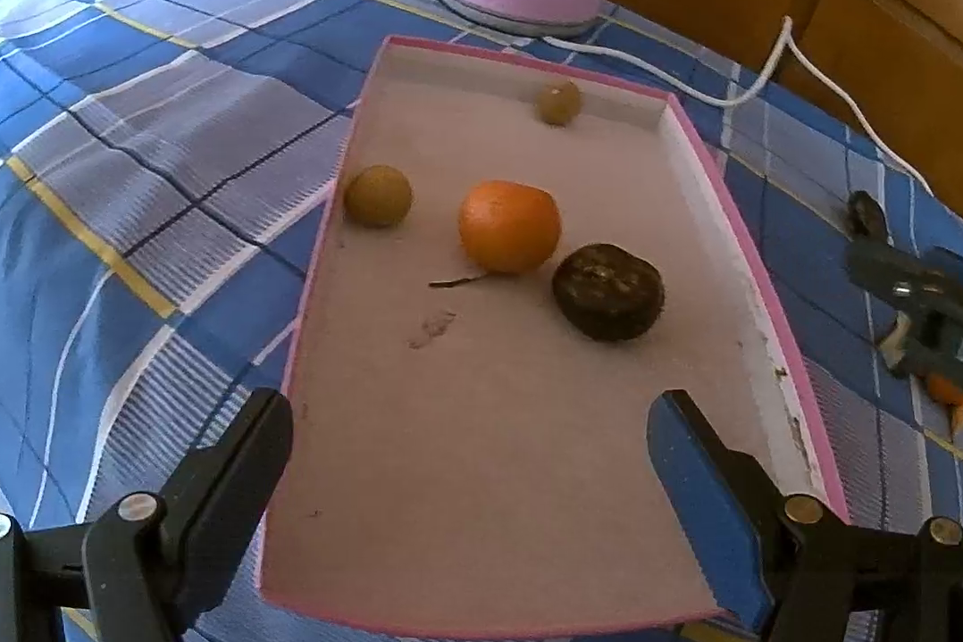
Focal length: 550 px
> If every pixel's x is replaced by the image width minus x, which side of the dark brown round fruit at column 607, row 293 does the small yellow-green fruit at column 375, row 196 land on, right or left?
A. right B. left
A
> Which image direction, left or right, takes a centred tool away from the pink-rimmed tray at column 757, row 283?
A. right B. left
B
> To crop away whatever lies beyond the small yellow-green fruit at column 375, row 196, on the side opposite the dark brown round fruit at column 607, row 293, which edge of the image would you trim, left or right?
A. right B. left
B
